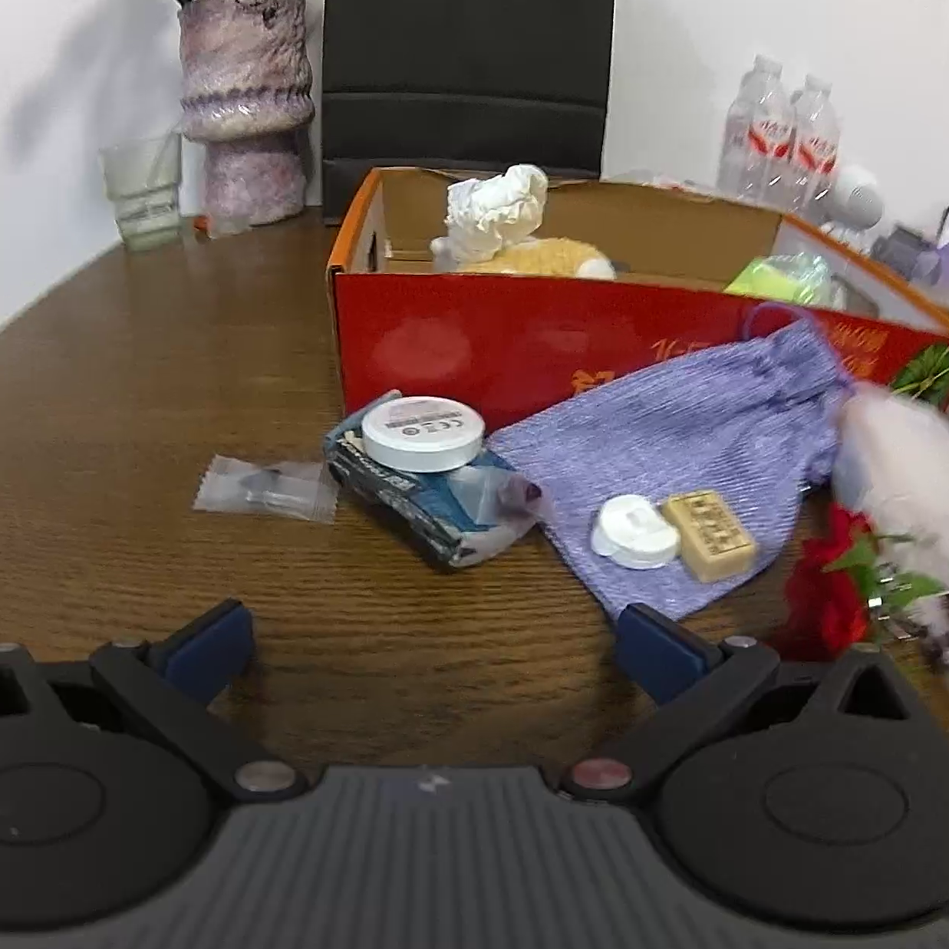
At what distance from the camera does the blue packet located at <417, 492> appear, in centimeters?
approximately 17.3 centimeters
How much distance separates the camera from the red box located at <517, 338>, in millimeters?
approximately 201 millimeters
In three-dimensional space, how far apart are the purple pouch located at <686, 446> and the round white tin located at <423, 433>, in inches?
approximately 4.0 inches
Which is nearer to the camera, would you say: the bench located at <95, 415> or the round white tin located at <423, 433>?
the round white tin
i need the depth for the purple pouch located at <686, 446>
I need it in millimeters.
approximately 206 millimeters
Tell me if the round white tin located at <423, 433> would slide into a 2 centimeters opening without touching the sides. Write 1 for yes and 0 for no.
0
